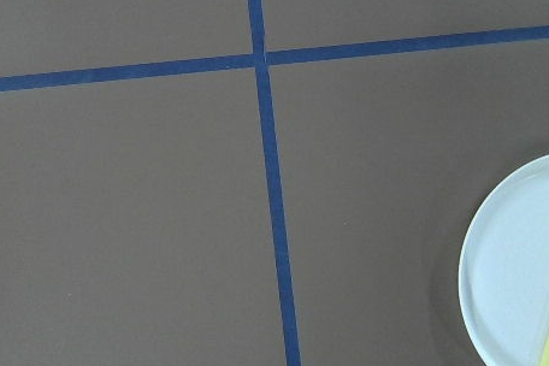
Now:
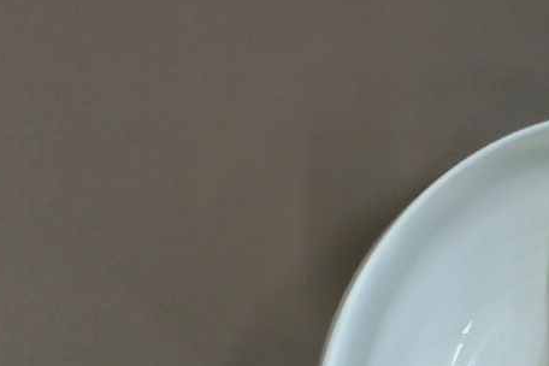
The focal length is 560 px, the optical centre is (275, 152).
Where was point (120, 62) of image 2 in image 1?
[388, 137]
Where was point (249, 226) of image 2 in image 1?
[451, 199]
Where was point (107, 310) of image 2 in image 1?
[397, 242]
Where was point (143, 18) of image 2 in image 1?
[395, 118]
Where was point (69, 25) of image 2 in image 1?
[366, 126]
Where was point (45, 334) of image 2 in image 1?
[373, 255]
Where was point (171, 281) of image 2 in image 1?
[421, 226]
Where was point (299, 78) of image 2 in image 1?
[462, 132]
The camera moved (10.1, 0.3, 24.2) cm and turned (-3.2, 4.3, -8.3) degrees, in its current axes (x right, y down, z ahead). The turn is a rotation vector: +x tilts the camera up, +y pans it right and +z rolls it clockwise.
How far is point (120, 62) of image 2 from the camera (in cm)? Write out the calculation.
Match in image 1: (388, 137)
Lens distortion: small
With the camera's turn undone = (388, 137) rotated by (3.2, -4.3, 8.3) degrees = (348, 119)
Parallax in x = 348 - 120 = 228 px
Pixels from centre = 348 - 275 = 73 px
Depth = (focal length * move right - pixels from centre * move ahead) / parallax = (560 * 10.1 - 73 * 24.2) / 228 = (5656 - 1766.6) / 228 = 3889.4 / 228 = 17.1 cm
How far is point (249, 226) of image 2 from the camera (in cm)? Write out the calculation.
Match in image 1: (451, 199)
Lens distortion: small
With the camera's turn undone = (451, 199) rotated by (3.2, -4.3, 8.3) degrees = (399, 188)
Parallax in x = 399 - 249 = 150 px
Pixels from centre = 399 - 275 = 124 px
Depth = (focal length * move right - pixels from centre * move ahead) / parallax = (560 * 10.1 - 124 * 24.2) / 150 = (5656 - 3000.8) / 150 = 2655.2 / 150 = 17.7 cm
